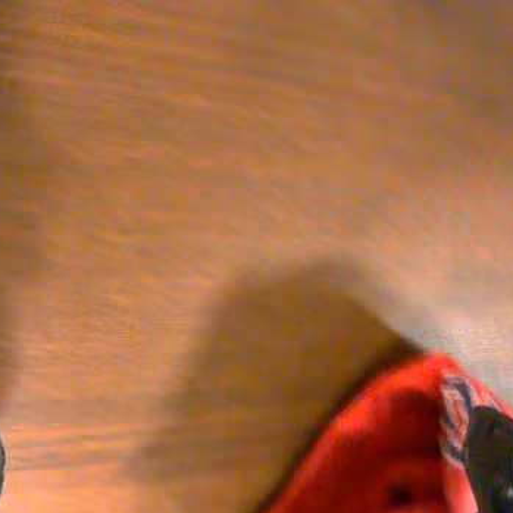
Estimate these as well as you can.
To line up on the red cloth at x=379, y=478, the camera view shows the gripper should go down.
Compared with the fingertips, the red cloth sits off to the side by 3.1 inches right.
From where the picture was taken, the red cloth is about 10.0 inches away.
